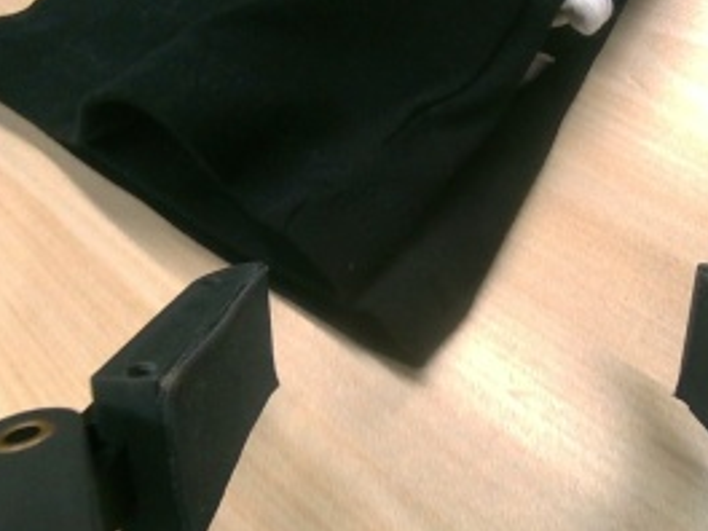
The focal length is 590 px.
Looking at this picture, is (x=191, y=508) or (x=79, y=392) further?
(x=79, y=392)

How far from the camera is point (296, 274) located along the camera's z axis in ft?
0.420

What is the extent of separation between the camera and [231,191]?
0.142 m

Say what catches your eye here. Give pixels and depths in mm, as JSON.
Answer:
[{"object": "cloth", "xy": [312, 84], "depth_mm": 152}, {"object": "small white tag", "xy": [588, 1], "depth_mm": 149}]

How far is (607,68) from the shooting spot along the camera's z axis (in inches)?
6.25

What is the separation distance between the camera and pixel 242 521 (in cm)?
11.7

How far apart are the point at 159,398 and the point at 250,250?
7.1cm

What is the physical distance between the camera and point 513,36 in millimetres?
151

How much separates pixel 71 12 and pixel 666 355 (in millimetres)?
207

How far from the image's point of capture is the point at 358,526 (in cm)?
11.3

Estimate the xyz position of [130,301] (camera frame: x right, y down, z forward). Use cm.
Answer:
(-5.3, 0.9, 14.8)

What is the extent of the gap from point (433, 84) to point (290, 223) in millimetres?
58

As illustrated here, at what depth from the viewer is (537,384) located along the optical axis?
4.69 inches

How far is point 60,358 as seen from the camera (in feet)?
0.471

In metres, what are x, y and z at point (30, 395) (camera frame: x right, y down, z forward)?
(-0.072, 0.029, 0.140)

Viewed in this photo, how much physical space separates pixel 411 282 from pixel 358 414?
31 millimetres

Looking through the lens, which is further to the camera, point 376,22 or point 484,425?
point 376,22

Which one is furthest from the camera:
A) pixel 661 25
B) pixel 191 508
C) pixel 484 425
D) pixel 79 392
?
pixel 661 25
